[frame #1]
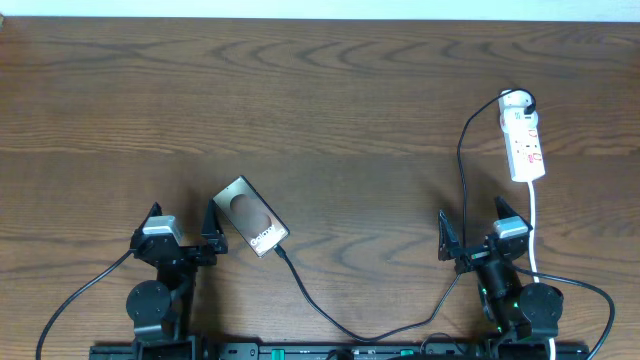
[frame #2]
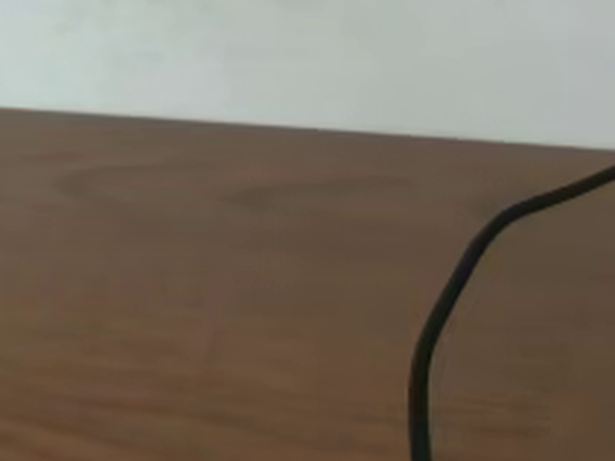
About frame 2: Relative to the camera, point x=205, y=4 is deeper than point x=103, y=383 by 22.3 centimeters.
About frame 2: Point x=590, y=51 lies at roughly 59.9 centimeters from the camera.
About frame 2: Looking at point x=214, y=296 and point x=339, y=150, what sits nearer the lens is point x=214, y=296.
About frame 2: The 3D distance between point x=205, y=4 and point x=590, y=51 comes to 24.2 centimeters.
